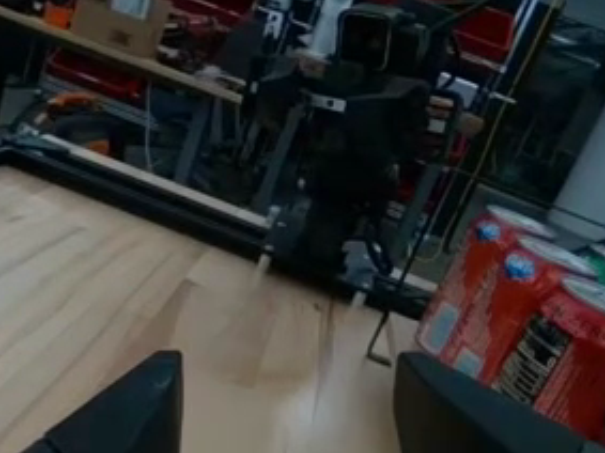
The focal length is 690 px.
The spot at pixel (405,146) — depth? 56.1 centimeters
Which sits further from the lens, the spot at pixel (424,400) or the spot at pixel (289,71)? the spot at pixel (289,71)
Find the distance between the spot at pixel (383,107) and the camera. 54.0 centimeters
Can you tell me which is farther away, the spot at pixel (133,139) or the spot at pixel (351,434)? the spot at pixel (133,139)
